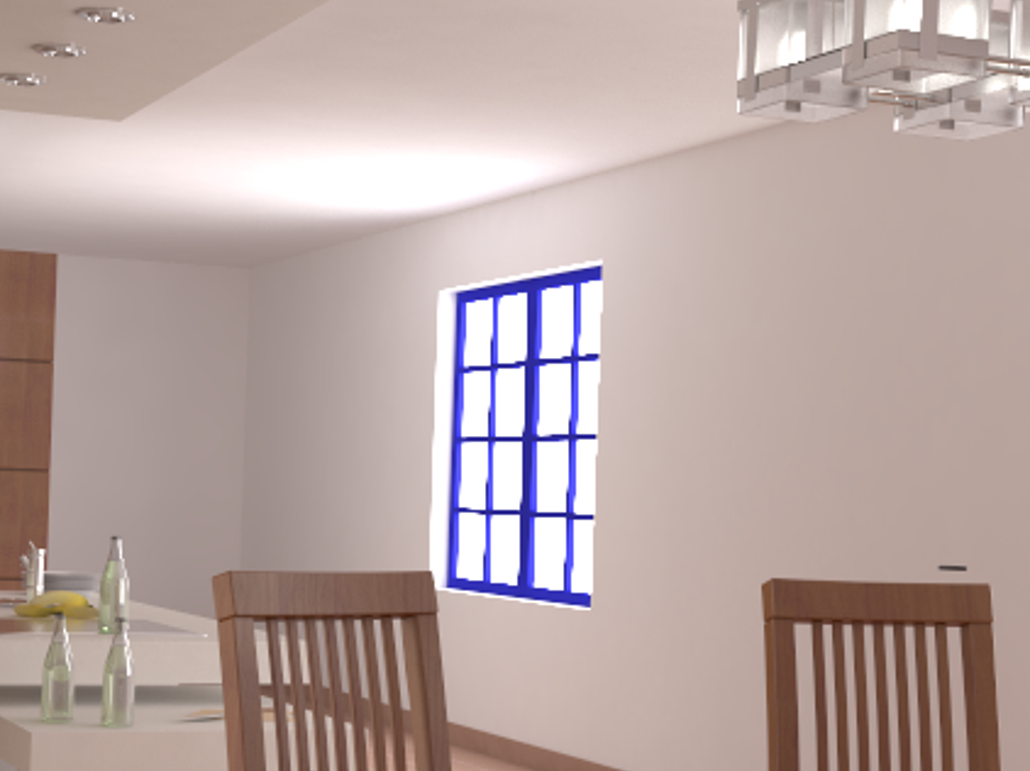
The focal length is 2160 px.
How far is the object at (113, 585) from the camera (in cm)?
522.1
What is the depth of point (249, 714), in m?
4.88
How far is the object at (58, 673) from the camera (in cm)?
465.5
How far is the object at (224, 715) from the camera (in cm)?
484.4
